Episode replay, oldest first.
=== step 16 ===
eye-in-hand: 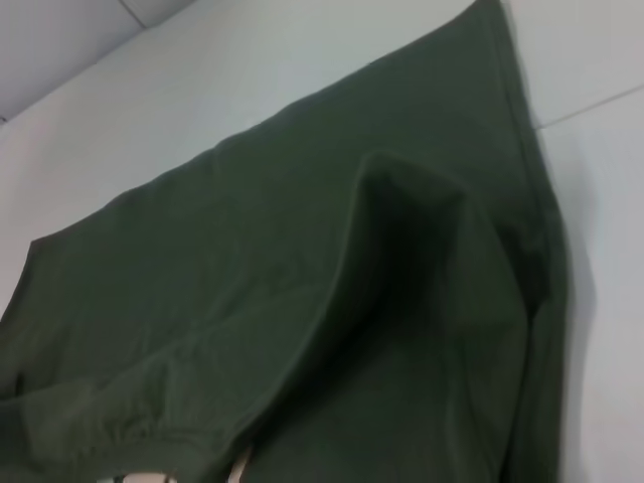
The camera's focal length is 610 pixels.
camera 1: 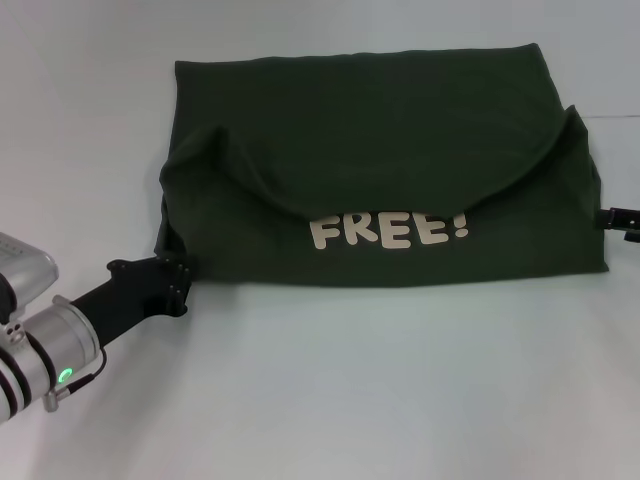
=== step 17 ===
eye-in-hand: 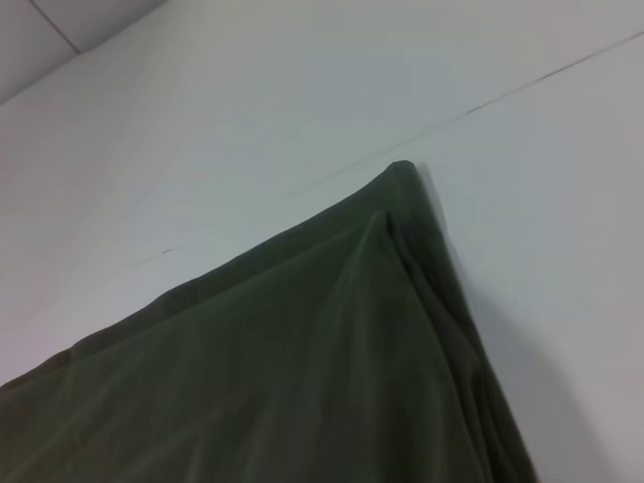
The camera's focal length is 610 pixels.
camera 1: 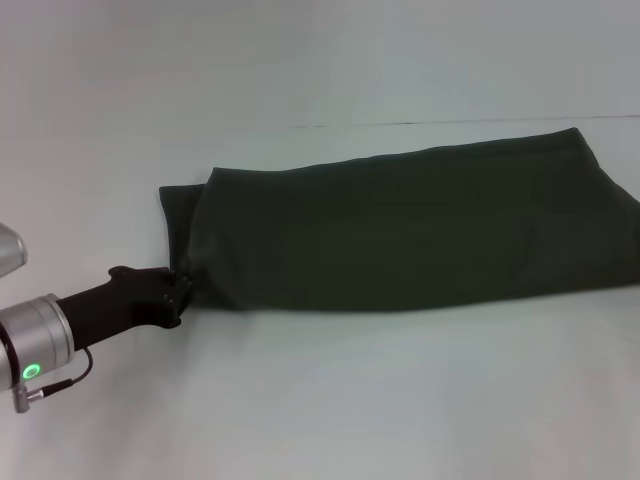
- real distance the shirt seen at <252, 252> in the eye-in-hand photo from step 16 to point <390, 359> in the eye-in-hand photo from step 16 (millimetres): 163
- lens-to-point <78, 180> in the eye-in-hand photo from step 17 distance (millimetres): 651
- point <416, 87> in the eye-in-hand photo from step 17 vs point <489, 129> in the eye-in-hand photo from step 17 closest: point <489, 129> in the eye-in-hand photo from step 17
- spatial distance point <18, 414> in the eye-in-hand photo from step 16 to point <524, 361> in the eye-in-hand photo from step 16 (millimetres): 388
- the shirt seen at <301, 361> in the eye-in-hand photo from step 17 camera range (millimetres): 307
